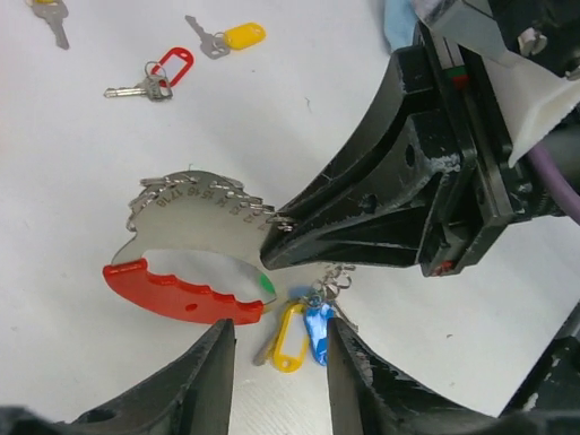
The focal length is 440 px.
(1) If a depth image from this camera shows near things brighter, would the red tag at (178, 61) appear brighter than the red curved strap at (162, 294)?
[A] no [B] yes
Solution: [A]
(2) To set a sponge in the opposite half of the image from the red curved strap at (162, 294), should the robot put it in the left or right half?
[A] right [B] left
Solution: [A]
